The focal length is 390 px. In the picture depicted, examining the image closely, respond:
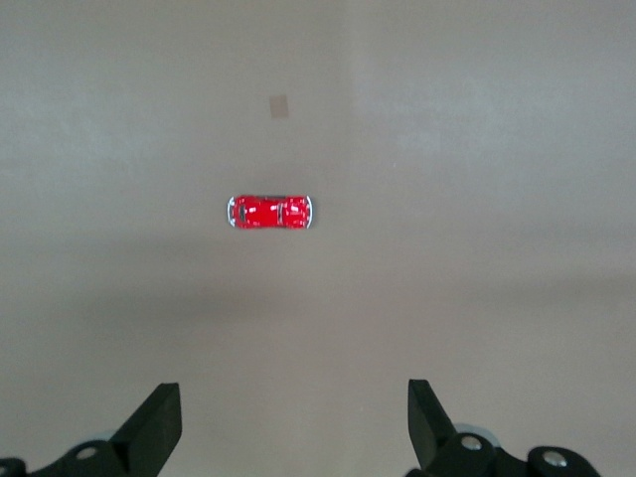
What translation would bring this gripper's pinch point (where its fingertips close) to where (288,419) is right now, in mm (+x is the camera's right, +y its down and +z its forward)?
(-42, 222, 451)

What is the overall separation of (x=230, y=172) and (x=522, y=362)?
529 millimetres

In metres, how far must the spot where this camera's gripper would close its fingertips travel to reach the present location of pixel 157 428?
0.057

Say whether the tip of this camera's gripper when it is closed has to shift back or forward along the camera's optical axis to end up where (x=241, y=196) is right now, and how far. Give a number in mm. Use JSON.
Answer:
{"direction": "forward", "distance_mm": 381}

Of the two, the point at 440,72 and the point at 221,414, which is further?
the point at 221,414

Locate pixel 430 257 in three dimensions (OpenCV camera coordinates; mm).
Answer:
(161, 22, 565)

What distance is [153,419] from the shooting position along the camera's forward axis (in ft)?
0.413

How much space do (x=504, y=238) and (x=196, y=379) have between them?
515 millimetres

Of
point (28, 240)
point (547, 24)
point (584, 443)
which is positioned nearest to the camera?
point (547, 24)

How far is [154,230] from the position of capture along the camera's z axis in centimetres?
55.7

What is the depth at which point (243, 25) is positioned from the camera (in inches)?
19.90

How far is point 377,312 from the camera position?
1.907 feet

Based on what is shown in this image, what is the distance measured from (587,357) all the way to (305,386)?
44.3 cm

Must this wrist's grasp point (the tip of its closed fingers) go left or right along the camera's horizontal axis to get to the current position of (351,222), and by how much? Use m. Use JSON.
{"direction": "right", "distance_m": 0.054}

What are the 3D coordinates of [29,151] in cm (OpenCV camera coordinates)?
(-40.9, -12.8, 53.5)

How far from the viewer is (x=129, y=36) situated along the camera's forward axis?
1.666ft

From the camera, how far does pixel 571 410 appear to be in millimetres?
613

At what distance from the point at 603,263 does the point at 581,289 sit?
0.160 feet

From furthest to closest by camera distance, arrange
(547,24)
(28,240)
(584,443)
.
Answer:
(584,443) → (28,240) → (547,24)

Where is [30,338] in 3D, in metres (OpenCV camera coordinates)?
(-0.446, 0.147, 0.586)

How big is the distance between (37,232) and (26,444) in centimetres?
35.3

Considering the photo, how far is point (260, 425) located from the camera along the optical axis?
0.617 metres

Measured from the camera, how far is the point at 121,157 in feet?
1.764

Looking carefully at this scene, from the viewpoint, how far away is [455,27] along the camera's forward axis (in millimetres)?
506

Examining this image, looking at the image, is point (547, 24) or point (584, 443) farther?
point (584, 443)

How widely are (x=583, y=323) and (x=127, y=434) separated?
26.03 inches

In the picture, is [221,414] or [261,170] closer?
[261,170]
